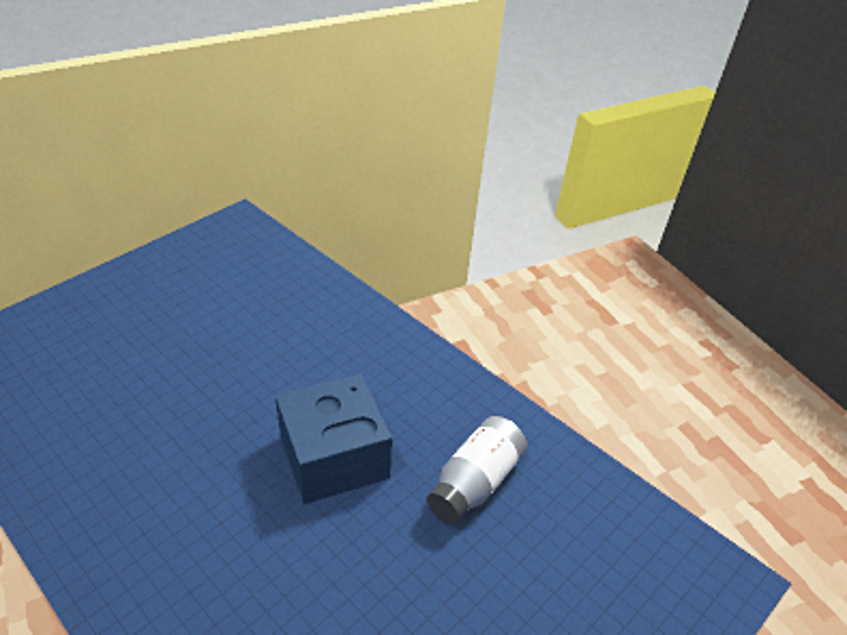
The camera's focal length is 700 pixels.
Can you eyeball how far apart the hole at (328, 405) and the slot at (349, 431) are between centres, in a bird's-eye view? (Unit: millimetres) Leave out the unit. 32
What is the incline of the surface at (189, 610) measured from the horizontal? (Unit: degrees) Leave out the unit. 0
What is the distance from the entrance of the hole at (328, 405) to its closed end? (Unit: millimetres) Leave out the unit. 4
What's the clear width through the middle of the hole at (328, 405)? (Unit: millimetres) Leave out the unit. 21
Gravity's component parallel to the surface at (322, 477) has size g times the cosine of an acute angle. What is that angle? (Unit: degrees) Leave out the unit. 0
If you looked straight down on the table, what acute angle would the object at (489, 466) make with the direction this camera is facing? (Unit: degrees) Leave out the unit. 33
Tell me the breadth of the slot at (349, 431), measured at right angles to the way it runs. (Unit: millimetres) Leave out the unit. 23
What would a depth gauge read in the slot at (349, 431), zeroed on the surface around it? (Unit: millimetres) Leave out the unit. 4
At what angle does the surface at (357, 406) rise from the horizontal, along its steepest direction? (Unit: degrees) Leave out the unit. 2
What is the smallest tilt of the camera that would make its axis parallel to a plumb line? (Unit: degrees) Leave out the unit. 48
